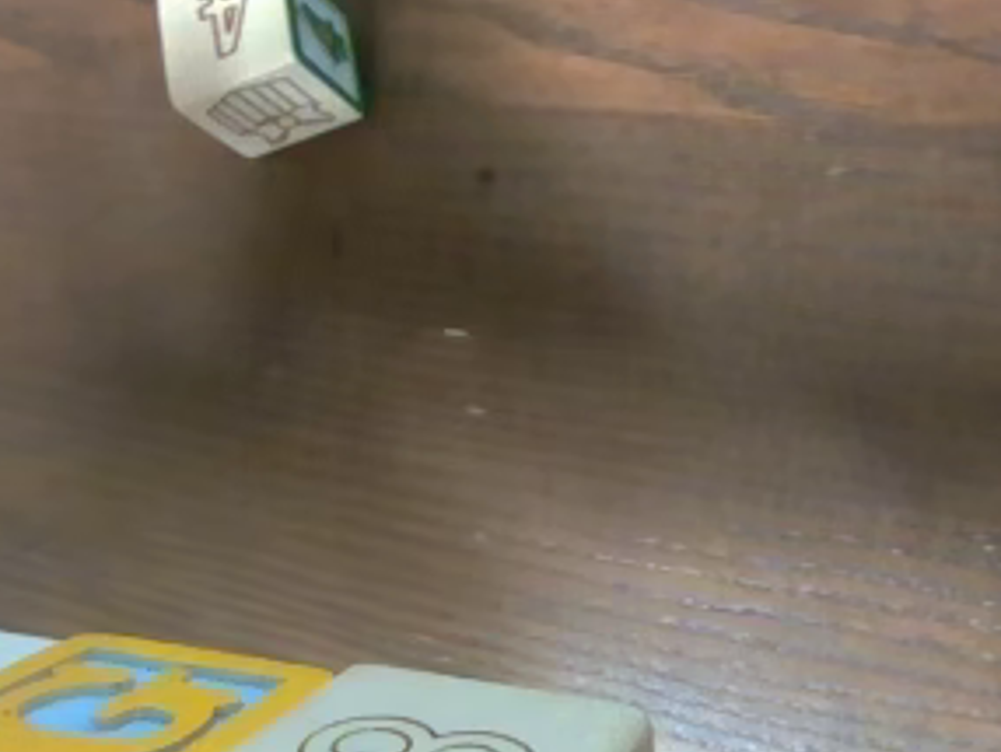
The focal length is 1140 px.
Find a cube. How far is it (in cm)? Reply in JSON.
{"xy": [260, 54], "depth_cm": 22.9}
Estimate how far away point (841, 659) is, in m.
0.211
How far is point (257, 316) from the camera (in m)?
0.255
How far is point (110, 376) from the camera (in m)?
0.264
